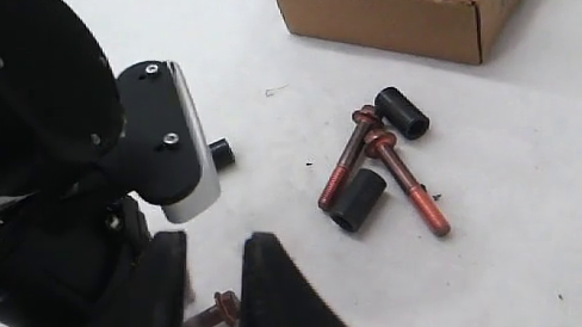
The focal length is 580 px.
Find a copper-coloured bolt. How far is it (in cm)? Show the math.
Position in the image: (379, 140)
Edge pixels: (372, 131), (436, 235)
Span in pixels = √((436 - 372)² + (235 - 131)²) = 122 px
Physical span ≈ 7.3 cm
Distance = focal length × physical span / span in pixels = 580 × 7.3 / 122 = 34.7 cm
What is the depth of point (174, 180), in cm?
19.9
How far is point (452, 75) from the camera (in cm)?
38.7
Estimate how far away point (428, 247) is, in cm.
31.7
